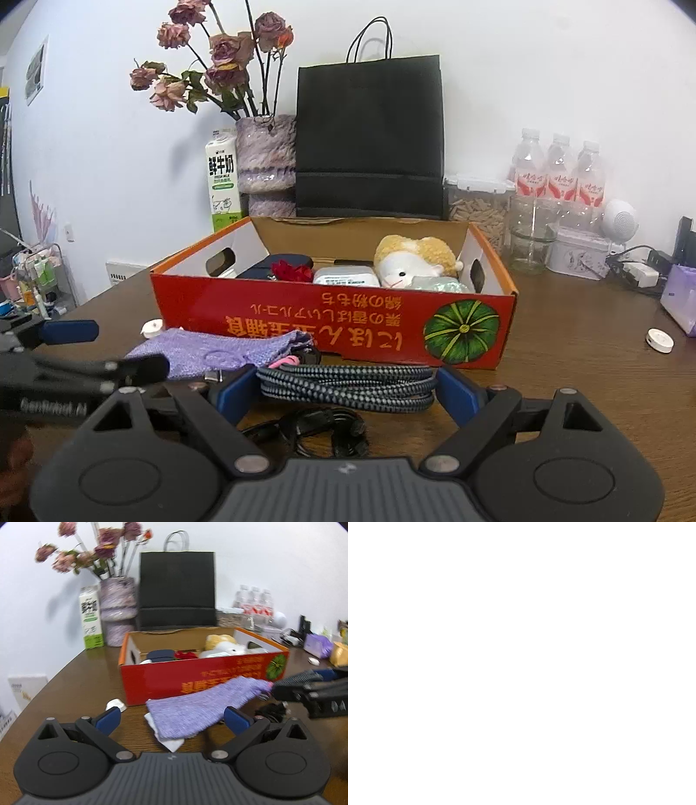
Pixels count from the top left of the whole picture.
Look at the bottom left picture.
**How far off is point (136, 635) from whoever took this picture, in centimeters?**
Around 43.0 centimeters

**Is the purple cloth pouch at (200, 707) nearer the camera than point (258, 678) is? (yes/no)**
Yes

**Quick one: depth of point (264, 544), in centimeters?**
Around 50.2 centimeters

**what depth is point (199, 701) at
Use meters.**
Around 0.207 meters

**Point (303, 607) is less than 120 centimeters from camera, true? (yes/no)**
Yes

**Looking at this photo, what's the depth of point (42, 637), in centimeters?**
Around 61.5 centimeters

